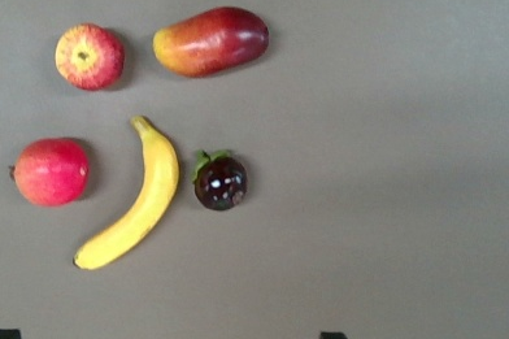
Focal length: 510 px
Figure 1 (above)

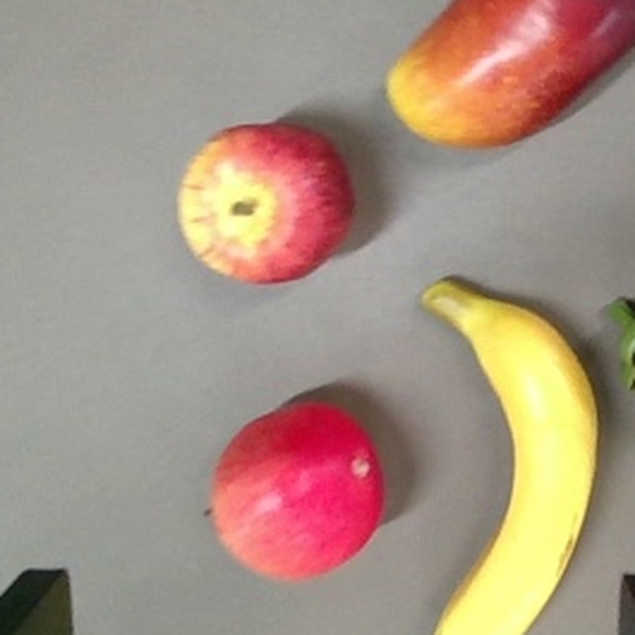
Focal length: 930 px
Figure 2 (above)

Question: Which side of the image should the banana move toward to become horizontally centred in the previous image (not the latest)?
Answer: right

